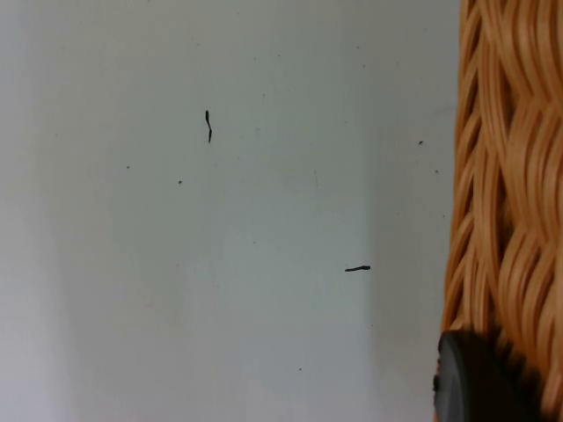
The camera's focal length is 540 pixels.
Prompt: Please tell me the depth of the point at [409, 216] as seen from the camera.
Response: 0.275 m

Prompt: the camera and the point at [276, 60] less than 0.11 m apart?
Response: no

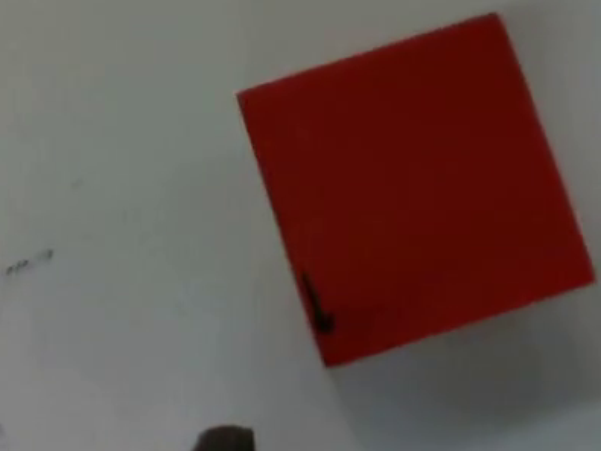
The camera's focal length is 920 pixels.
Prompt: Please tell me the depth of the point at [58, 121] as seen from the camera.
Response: 0.208 m

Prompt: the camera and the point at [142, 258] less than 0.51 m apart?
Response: yes

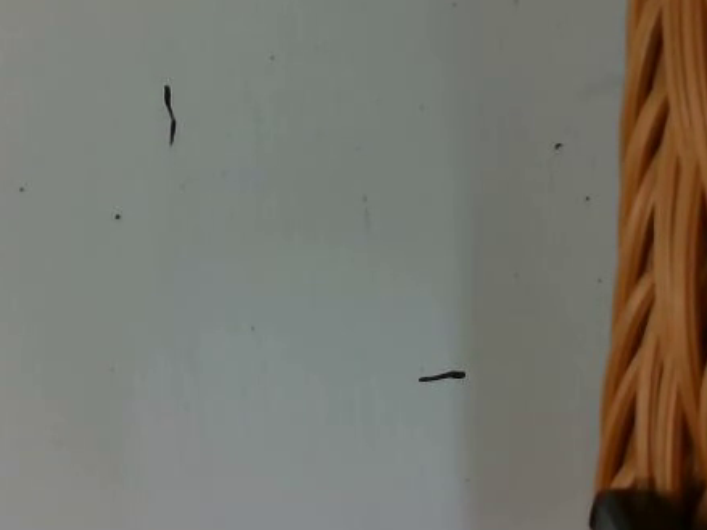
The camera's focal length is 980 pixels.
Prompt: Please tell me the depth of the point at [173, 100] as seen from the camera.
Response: 0.232 m

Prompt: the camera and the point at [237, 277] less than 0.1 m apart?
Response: no

